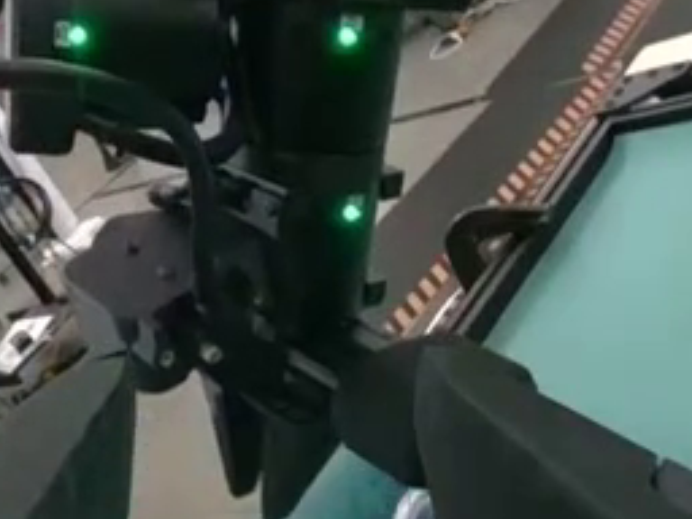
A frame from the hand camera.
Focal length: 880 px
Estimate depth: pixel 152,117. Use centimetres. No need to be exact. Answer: Close to 26 cm.
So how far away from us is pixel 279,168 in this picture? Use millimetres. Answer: About 287 mm.
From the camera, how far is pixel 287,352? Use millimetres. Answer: About 297 mm from the camera.
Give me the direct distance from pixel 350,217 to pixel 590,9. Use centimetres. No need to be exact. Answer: Roughly 334 cm.
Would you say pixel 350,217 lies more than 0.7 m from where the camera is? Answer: no
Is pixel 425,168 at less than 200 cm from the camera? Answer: no
